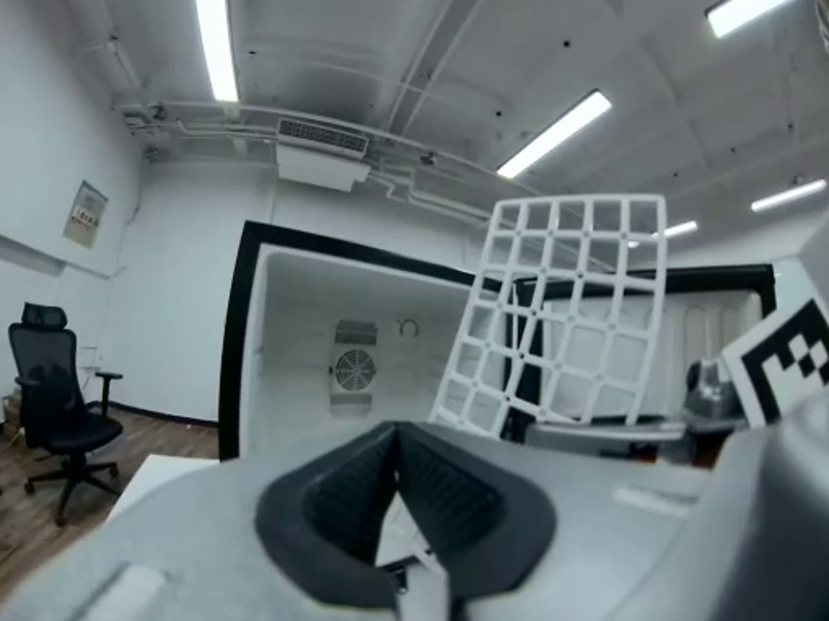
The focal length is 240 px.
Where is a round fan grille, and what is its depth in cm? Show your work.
Position in the image: (355, 369)
Edges: (346, 352), (364, 389)
Apparent size = √((364 - 346)² + (389 - 352)²) = 41 px
Physical size ≈ 8.5 cm
Depth = focal length × physical size / apparent size = 240 × 8.5 / 41 = 49.8 cm
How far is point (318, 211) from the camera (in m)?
2.75
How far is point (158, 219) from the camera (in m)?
2.18
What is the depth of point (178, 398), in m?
2.17
